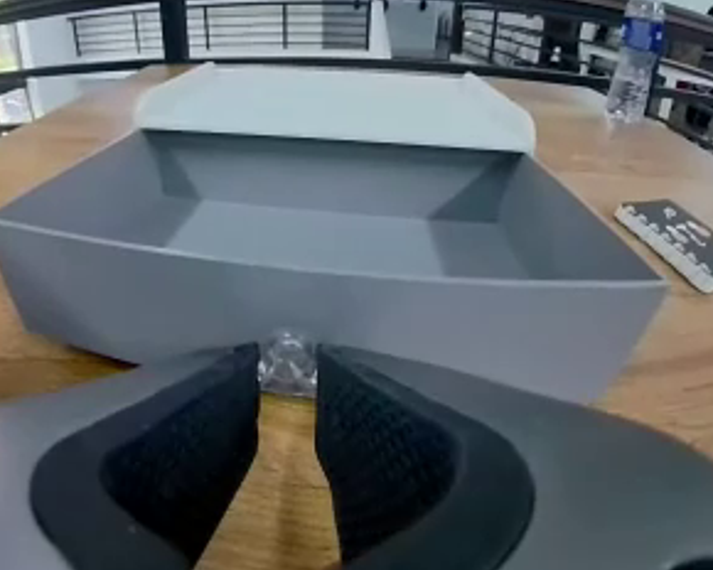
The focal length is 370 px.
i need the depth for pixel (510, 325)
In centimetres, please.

Roughly 12.9 centimetres.

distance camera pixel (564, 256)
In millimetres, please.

166 millimetres.

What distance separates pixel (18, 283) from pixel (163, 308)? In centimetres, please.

The distance is about 6.9 centimetres.

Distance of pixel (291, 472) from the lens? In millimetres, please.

It's about 130 millimetres away.

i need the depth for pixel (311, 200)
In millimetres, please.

224 millimetres, roughly.

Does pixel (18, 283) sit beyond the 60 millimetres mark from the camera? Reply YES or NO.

YES

